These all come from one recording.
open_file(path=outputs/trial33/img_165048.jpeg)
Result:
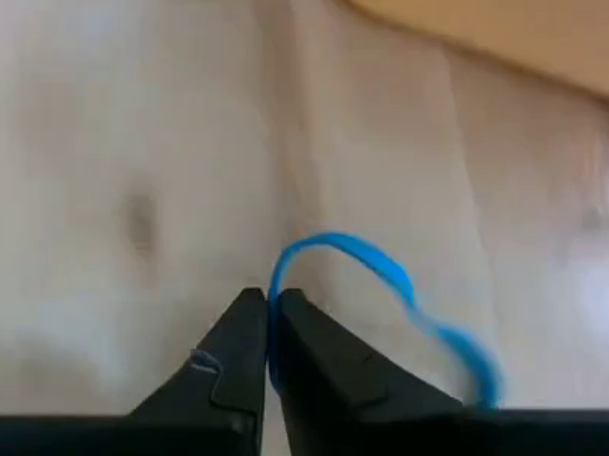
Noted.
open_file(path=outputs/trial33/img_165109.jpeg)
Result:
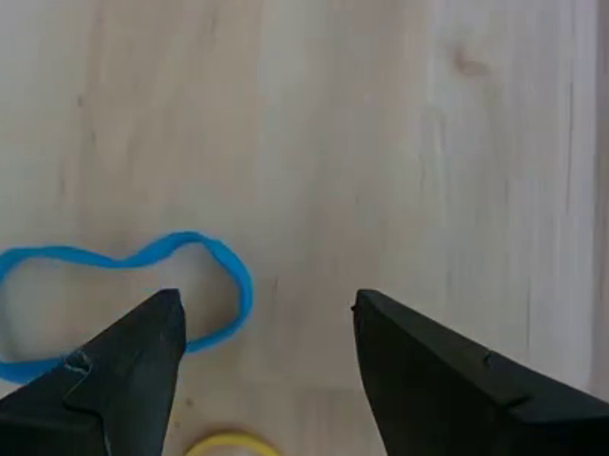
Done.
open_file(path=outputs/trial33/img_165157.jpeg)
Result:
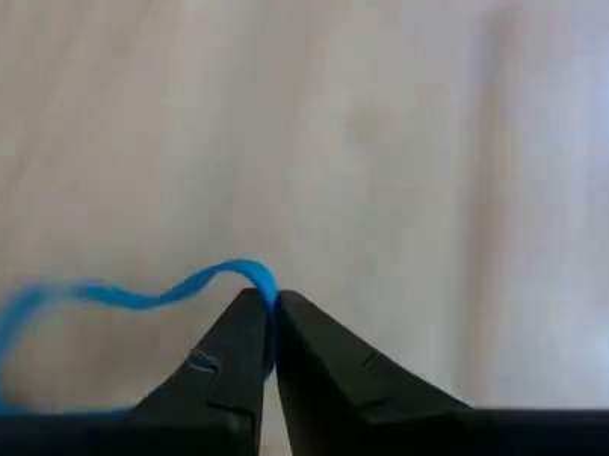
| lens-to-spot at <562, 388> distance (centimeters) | 14.5 |
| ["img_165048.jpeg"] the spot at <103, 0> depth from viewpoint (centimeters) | 13.3 |
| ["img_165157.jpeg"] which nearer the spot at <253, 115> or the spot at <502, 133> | spot at <253, 115> |
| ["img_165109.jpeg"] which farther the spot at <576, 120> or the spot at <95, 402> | spot at <576, 120> |
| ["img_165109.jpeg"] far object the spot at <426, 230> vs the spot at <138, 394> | spot at <426, 230> |
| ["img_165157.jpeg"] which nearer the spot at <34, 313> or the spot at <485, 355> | spot at <34, 313> |
